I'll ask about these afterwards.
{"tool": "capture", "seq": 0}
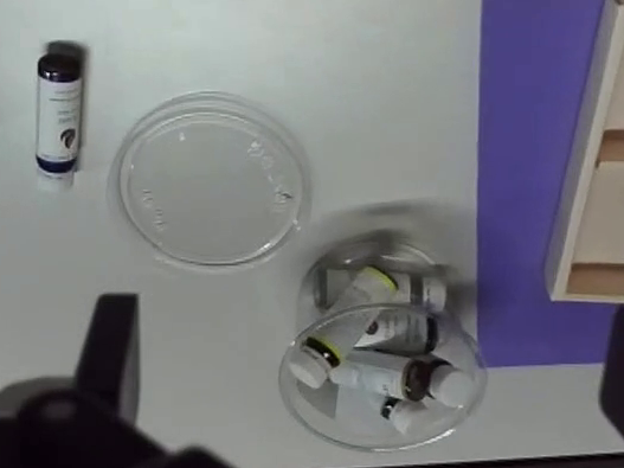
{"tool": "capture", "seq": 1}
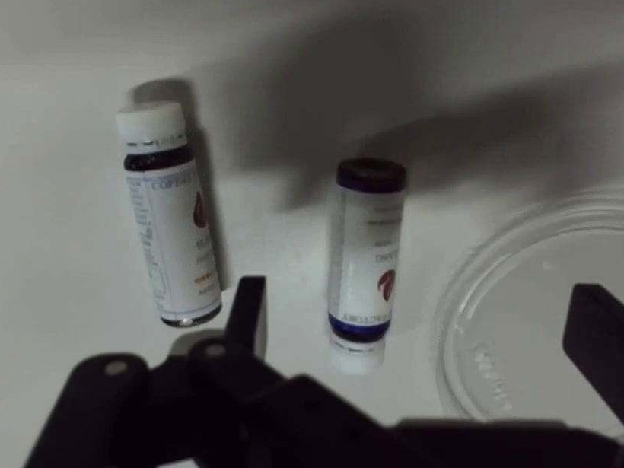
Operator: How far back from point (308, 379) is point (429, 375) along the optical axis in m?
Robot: 0.134 m
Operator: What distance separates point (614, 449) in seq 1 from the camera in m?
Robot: 0.090 m
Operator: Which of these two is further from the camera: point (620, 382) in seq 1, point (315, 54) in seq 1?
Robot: point (315, 54) in seq 1
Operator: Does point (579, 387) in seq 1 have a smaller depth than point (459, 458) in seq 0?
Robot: yes
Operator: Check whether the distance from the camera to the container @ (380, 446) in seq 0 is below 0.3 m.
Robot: no
